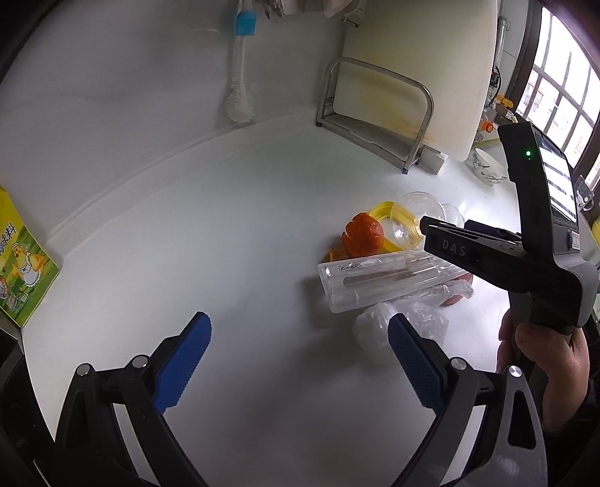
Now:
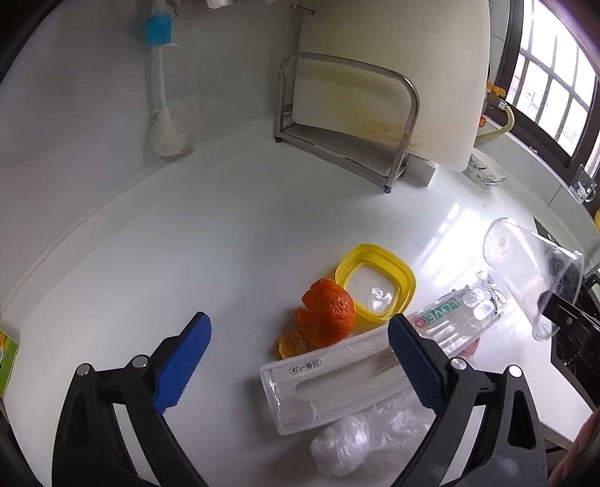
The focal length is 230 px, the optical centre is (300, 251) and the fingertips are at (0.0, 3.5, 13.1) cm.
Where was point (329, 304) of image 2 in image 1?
[367, 225]
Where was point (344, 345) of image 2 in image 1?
[376, 258]
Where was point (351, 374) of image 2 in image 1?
[382, 277]
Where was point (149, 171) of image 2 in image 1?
[218, 132]
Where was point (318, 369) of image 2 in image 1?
[359, 271]
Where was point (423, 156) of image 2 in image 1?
[434, 148]
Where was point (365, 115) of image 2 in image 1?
[391, 112]
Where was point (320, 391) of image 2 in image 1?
[361, 285]
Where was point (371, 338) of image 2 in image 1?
[394, 257]
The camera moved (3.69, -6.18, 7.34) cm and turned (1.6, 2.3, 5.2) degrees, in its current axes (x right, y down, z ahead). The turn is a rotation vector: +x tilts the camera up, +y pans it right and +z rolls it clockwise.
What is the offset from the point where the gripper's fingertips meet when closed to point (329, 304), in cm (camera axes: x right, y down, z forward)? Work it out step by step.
Match in image 1: (367, 225)
Lens distortion: small
Without the rotation = (367, 225) rotated by (-1.6, -2.3, -5.2) degrees = (355, 226)
Shift in y = 226 - 304 = -78 px
Pixels from centre = 226 - 251 = -25 px
Depth = (focal length * move down - pixels from centre * move ahead) / shift = (230 * (-6.18) - (-25) * 7.34) / (-78) = (-1421.4 - (-183.5)) / (-78) = -1237.9 / (-78) = 15.9 cm
Right of the camera: about 2.1 cm
Down from the camera: about 3.8 cm
From the fingertips = (right, down, depth) - fingertips = (2.1, 3.8, 15.9) - (0.0, 3.5, 13.1) = (2.1, 0.3, 2.8) cm
If I closed now, would that point be between the fingertips? no
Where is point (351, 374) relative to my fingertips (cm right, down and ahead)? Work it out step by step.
Match in image 1: (382, 277)
Lens distortion: too large to triangulate
Depth by eye: about 14.9 cm
Right of the camera: about 3.8 cm
Down from the camera: about 9.1 cm
From the fingertips = (right, down, depth) - fingertips = (3.8, 9.1, 14.9) - (0.0, 3.5, 13.1) = (3.8, 5.6, 1.8) cm
If I closed now, would that point be between the fingertips? no
